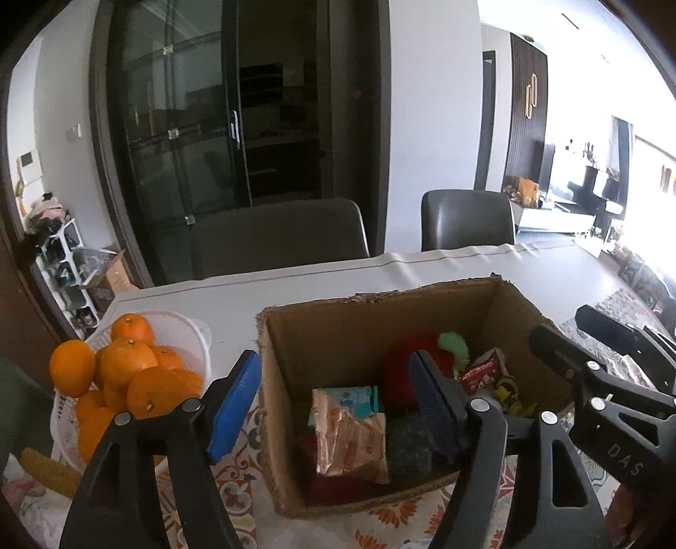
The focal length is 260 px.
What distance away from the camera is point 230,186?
1213mm

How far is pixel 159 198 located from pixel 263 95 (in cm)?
215.1

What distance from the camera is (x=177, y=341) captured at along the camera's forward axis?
297 millimetres

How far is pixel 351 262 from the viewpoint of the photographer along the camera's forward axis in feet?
1.727

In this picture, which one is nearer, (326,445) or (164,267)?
(326,445)

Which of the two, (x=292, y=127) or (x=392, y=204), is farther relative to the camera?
(x=292, y=127)

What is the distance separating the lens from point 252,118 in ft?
8.239

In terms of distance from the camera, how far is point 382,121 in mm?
1068

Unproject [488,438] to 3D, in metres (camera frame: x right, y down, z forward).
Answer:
(0.043, 0.043, 0.055)

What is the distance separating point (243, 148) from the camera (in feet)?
3.636

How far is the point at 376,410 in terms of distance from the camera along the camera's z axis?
0.710ft

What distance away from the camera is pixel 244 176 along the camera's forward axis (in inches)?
46.92

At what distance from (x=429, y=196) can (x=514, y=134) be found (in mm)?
2471

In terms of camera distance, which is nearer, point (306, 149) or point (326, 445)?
point (326, 445)

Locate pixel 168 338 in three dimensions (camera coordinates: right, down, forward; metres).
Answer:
(-0.230, 0.071, 0.301)

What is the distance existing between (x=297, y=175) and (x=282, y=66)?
1.439m

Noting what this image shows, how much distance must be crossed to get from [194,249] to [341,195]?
1174mm

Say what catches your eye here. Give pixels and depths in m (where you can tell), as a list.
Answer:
- open cardboard box (511, 308): 0.212 m
- corn cob (46, 469)
- green tuft (456, 347): 0.207 m
